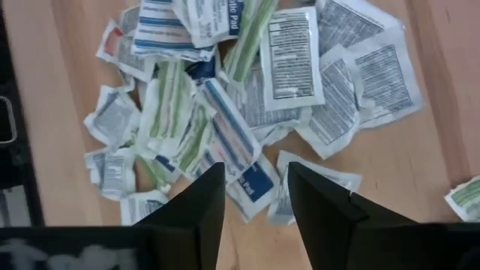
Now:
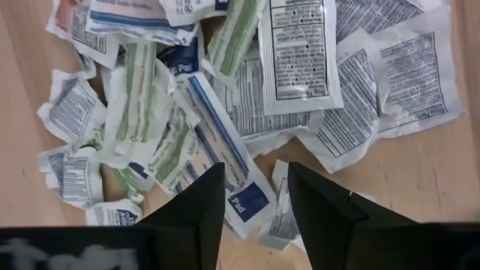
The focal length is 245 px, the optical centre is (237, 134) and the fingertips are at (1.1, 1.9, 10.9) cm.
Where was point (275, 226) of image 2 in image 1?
[281, 207]
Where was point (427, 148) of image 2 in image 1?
[400, 135]
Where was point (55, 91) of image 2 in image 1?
[101, 103]
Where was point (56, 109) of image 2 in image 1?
[100, 118]
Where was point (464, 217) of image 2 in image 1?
[437, 192]
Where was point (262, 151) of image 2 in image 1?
[267, 142]
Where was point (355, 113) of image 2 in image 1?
[339, 108]
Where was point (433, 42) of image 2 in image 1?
[394, 51]
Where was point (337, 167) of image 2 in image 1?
[329, 153]
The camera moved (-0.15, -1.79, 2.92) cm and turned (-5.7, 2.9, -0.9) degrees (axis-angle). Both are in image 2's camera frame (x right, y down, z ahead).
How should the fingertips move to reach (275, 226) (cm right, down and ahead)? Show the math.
Match in image 1: (281, 207)
Lens distortion: small
With the camera's turn undone = (281, 207) rotated by (5.7, -2.9, 0.9) degrees = (266, 181)
Parallax in y = 181 - 226 = -45 px
Pixels from centre = 181 - 134 = 47 px
Depth = (focal length · move down - pixels from centre · move ahead) / parallax = (245 · (-1.79) - 47 · 2.92) / (-45) = (-438.55 - 137.24) / (-45) = -575.79 / (-45) = 12.8 cm
Right of the camera = (x - centre x) · depth / focal length = (275 - 237) · 12.8 / 245 = 2.0 cm
Down from the camera = (y - centre y) · depth / focal length = (226 - 134) · 12.8 / 245 = 4.8 cm
Offset = (right, down, depth) - fingertips = (2.0, 4.8, 12.8) - (1.1, 1.9, 10.9) = (0.9, 2.9, 1.9) cm
Between the fingers? no
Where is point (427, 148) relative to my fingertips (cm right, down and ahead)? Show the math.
Match in image 1: (400, 135)
Lens distortion: small
With the camera's turn undone = (400, 135) rotated by (5.7, -2.9, 0.9) degrees = (383, 113)
Parallax in x = 383 - 427 = -44 px
Pixels from centre = 383 - 237 = 146 px
Depth = (focal length · move right - pixels from centre · move ahead) / parallax = (245 · (-0.15) - 146 · 2.92) / (-44) = (-36.75 - 426.32) / (-44) = -463.07 / (-44) = 10.5 cm
Right of the camera = (x - centre x) · depth / focal length = (427 - 237) · 10.5 / 245 = 8.1 cm
Down from the camera = (y - centre y) · depth / focal length = (148 - 134) · 10.5 / 245 = 0.6 cm
Offset = (right, down, depth) - fingertips = (8.1, 0.6, 10.5) - (1.1, 1.9, 10.9) = (7.0, -1.3, -0.4) cm
Between the fingers? no
